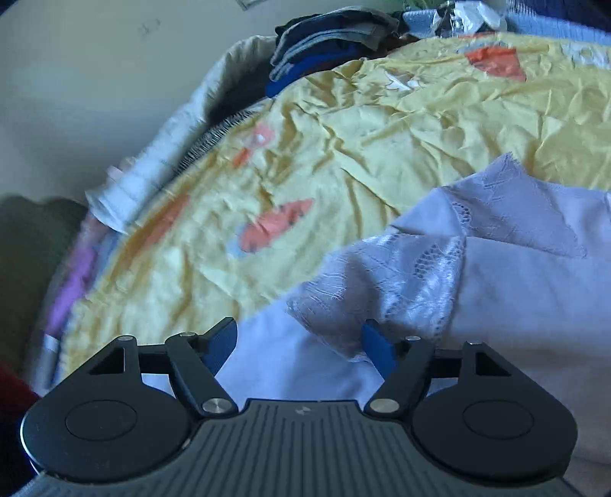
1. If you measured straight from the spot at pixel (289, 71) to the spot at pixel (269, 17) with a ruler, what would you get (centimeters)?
144.9
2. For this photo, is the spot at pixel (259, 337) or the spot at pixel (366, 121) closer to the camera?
spot at pixel (259, 337)
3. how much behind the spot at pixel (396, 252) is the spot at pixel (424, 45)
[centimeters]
22.6
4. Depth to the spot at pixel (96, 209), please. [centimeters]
85.2
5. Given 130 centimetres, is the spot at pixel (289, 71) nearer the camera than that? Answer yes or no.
Yes
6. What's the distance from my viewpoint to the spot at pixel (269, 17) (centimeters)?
137.0
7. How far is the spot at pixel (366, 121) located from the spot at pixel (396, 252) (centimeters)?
19.6
